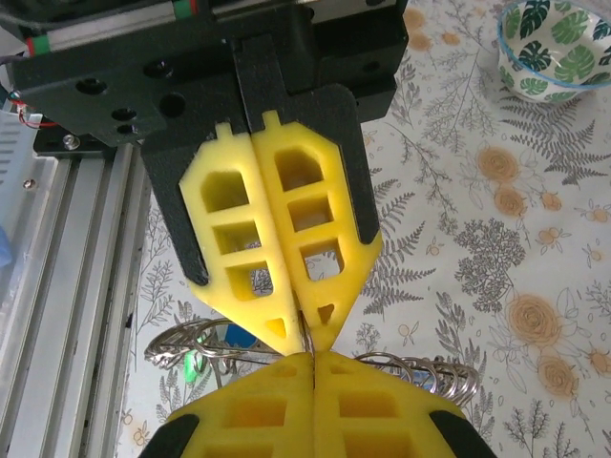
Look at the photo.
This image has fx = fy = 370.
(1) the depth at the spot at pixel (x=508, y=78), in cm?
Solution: Maybe 36.5 cm.
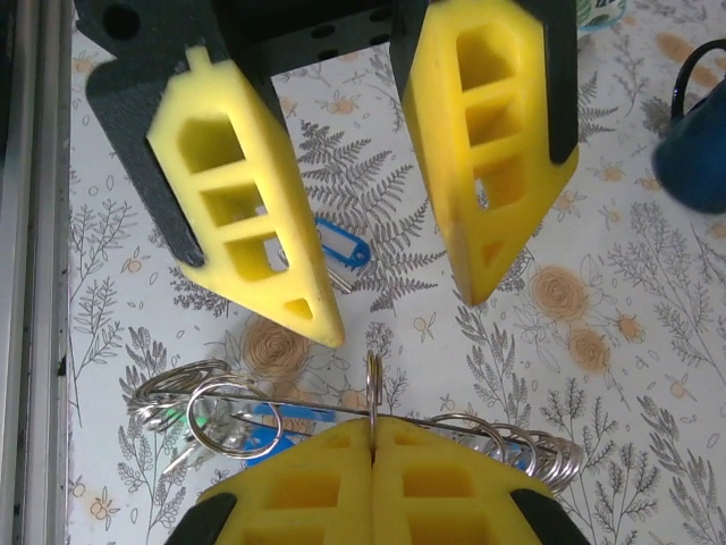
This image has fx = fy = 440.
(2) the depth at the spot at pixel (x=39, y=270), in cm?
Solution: Maybe 26.3 cm.
